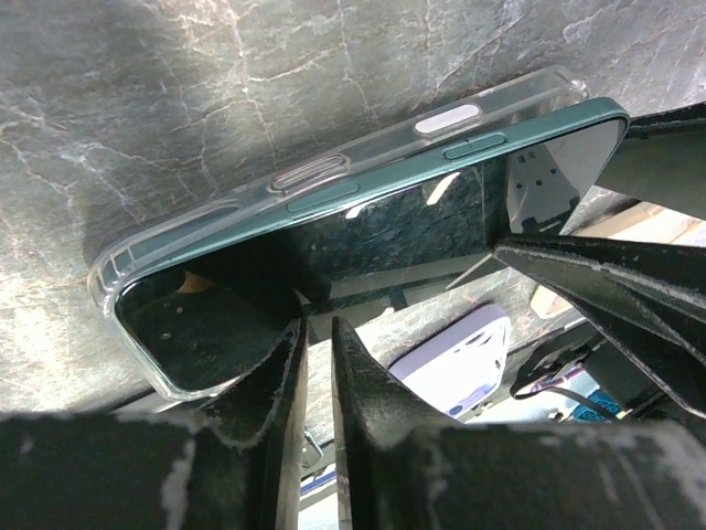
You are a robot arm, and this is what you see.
The scene depth at the spot at pixel (631, 319) is 15 cm.
Relative to the camera, the spot at pixel (416, 138) sits at a depth of 12 cm.
Of the two, the spot at pixel (75, 150) and the spot at pixel (538, 81), the farther is the spot at pixel (538, 81).
